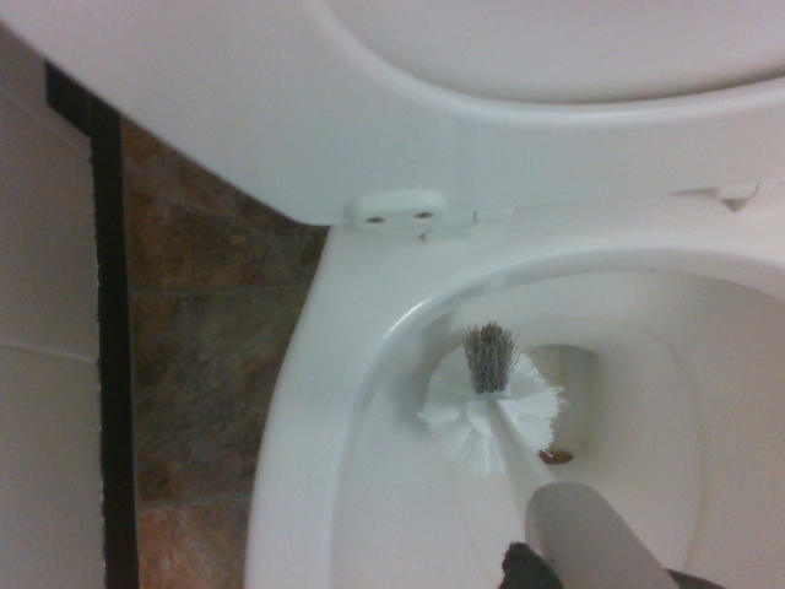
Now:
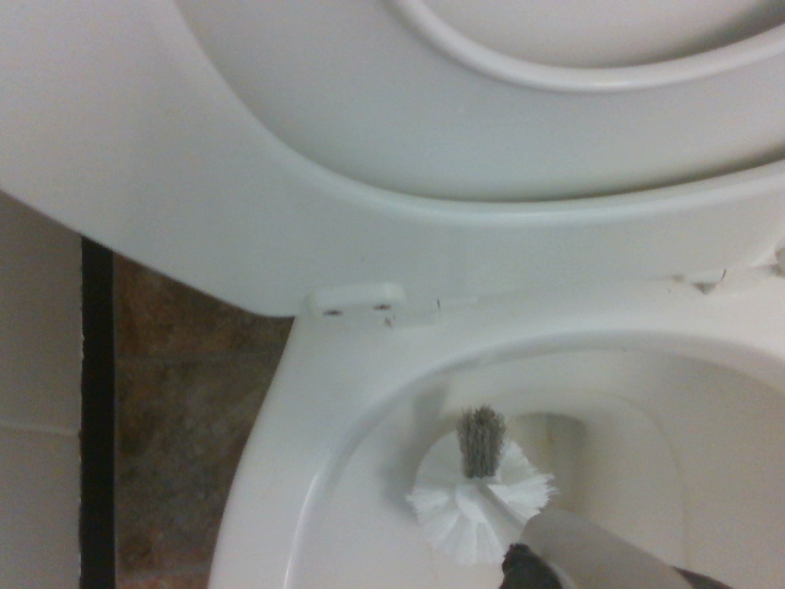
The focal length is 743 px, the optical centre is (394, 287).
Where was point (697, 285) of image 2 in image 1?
[727, 202]
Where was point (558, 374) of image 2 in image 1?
[579, 302]
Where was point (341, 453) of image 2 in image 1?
[375, 365]
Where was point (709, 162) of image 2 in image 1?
[763, 62]
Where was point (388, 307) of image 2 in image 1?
[429, 215]
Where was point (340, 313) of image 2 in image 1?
[382, 220]
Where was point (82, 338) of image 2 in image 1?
[97, 268]
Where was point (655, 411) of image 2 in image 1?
[673, 339]
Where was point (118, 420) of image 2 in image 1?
[133, 351]
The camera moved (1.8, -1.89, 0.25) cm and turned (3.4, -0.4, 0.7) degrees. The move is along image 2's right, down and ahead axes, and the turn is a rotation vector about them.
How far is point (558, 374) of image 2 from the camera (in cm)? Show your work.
Same point in image 1: (579, 302)
Lens distortion: small
With the camera's turn undone = (579, 302) rotated by (-3.4, 0.4, -0.7) degrees = (586, 344)
Shift in y = 344 − 374 = -30 px
Pixels from centre = 344 − 287 = 57 px
Depth = (focal length × move down − pixels from centre × move ahead) / shift = (743 × (-1.89) − 57 × 0.25) / (-30) = (-1404.27 − 14.25) / (-30) = -1418.52 / (-30) = 47.3 cm
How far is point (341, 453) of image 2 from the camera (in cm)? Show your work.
Same point in image 1: (375, 365)
Lens distortion: small
With the camera's turn undone = (375, 365) rotated by (-3.4, 0.4, -0.7) degrees = (381, 410)
Shift in y = 410 − 453 = -43 px
Pixels from centre = 410 − 287 = 123 px
Depth = (focal length × move down − pixels from centre × move ahead) / shift = (743 × (-1.89) − 123 × 0.25) / (-43) = (-1404.27 − 30.75) / (-43) = -1435.02 / (-43) = 33.4 cm
